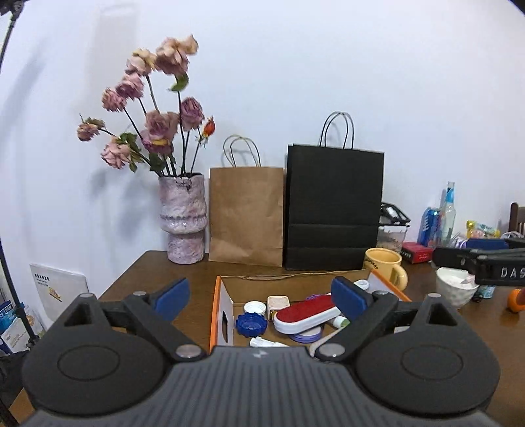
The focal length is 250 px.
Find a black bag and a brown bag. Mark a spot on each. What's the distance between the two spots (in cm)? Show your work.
Black bag: at (334, 187), depth ≈ 60.1 cm
Brown bag: at (245, 196), depth ≈ 65.7 cm
Difference in the image plane ≈ 23.0 cm
Depth difference = 65.7 − 60.1 = 5.6 cm
Distance = √(difference in the image plane² + depth difference²) = √(23.0² + 5.6²) = 23.7 cm
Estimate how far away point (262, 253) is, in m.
0.663
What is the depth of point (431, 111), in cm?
63.7
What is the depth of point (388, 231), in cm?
62.6
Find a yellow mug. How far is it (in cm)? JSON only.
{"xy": [380, 261], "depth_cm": 51.4}
